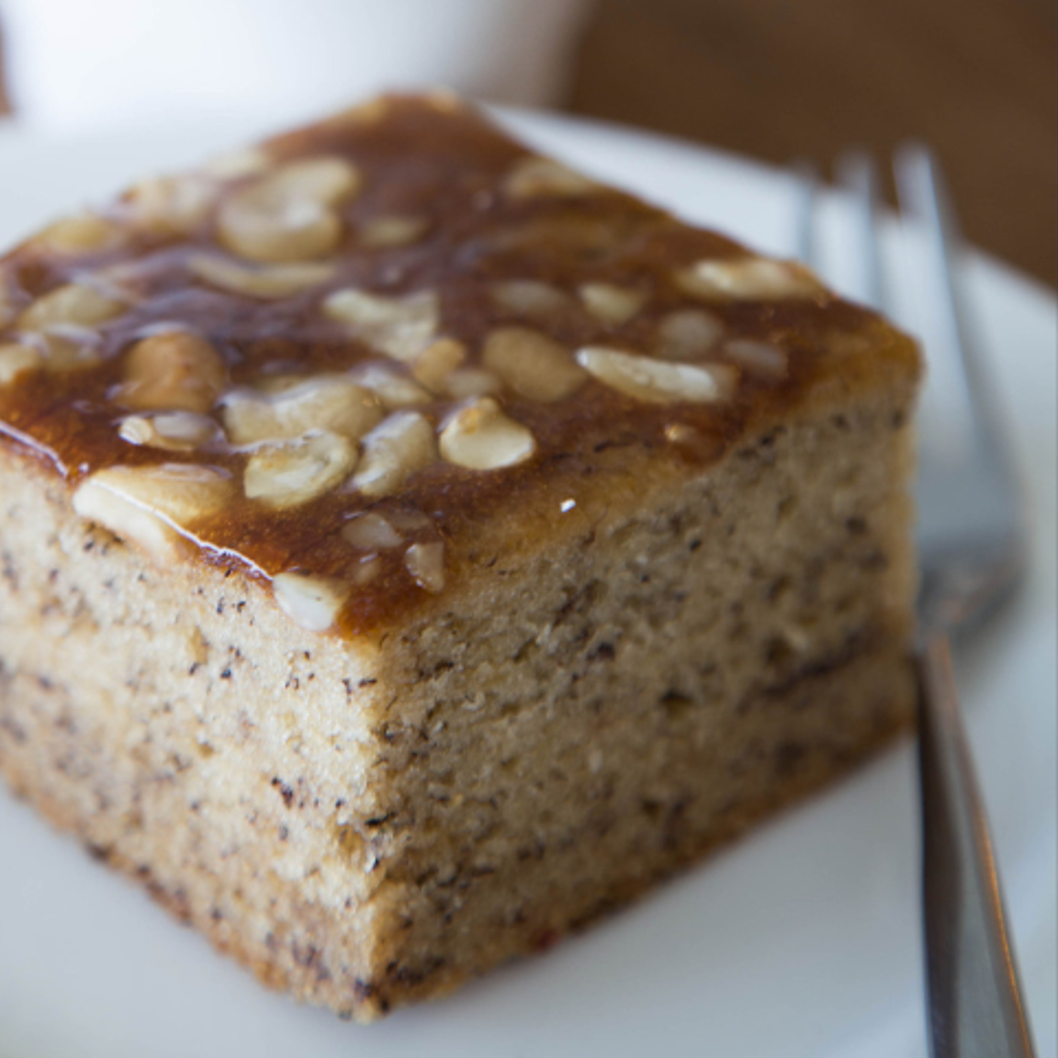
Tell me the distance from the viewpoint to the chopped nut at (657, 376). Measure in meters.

0.189 meters.

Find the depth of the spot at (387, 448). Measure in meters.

0.181 meters.

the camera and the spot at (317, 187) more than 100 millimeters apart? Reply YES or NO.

YES.

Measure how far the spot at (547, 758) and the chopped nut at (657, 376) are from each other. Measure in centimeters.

3.2 centimeters.

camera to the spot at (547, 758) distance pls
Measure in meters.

0.187 meters.

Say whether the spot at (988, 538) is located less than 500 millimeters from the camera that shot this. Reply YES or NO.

YES.

